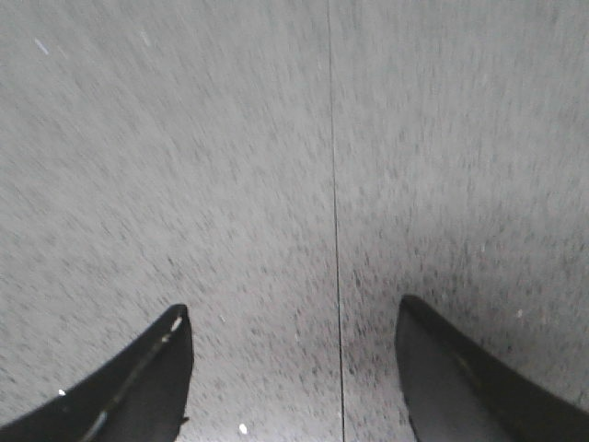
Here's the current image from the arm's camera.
Question: Am I right that the spot at pixel (x=163, y=63) is closer to the camera than the spot at pixel (x=459, y=374), or not? Answer yes or no.
Answer: No

Question: Which one is farther, camera-wise: the spot at pixel (x=504, y=51) or the spot at pixel (x=457, y=269)?
Answer: spot at pixel (x=504, y=51)

Question: Distance between the spot at pixel (x=406, y=238) and the spot at pixel (x=459, y=374) please
Measure in mm. Leave out the unit.
Answer: 233

Question: From the camera, how far is the spot at pixel (x=406, y=238) in mm? Leave out the unit.
Answer: 306

